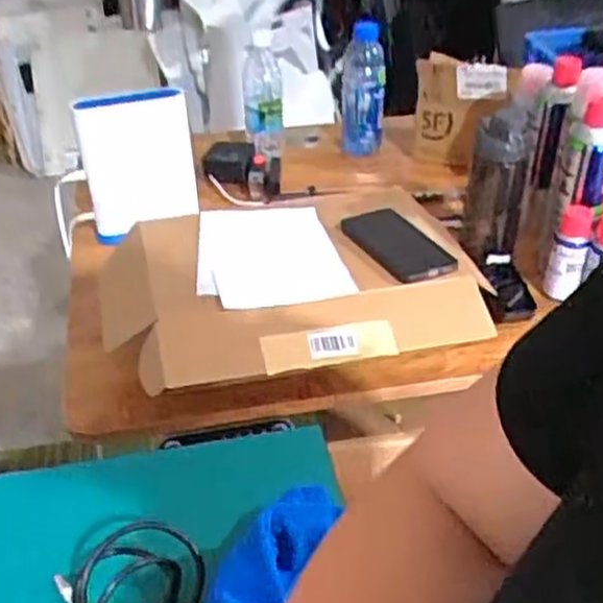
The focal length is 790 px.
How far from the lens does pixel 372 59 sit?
1.28 metres

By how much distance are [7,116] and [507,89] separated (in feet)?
5.46

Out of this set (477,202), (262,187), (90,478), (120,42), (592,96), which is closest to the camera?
(90,478)

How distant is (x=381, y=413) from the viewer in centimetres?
98.4

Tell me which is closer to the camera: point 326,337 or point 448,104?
point 326,337

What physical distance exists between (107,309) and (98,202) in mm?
150

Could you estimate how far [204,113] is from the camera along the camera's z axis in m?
2.23

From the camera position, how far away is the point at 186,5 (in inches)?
80.44

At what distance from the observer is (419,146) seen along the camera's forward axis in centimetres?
129.9

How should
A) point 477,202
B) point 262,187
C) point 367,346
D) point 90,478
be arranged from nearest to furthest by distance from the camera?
point 90,478 < point 367,346 < point 477,202 < point 262,187

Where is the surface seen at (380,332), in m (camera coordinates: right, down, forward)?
(0.086, 0.034, 0.861)

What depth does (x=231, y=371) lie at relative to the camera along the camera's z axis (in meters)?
0.81

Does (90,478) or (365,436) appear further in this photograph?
(365,436)

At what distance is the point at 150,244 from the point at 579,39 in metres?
0.89

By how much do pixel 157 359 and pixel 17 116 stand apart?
180.3 cm

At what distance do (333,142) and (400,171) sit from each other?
130 mm

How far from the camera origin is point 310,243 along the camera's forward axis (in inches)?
42.57

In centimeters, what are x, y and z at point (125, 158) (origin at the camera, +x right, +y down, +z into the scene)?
(-23.5, -19.1, 108.2)

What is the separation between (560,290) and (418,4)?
1.61 m

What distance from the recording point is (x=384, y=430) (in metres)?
1.00

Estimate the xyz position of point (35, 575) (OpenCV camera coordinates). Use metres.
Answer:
(-0.228, 0.235, 0.667)

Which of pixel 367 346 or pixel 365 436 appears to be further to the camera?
pixel 365 436

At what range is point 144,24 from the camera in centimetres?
211.7
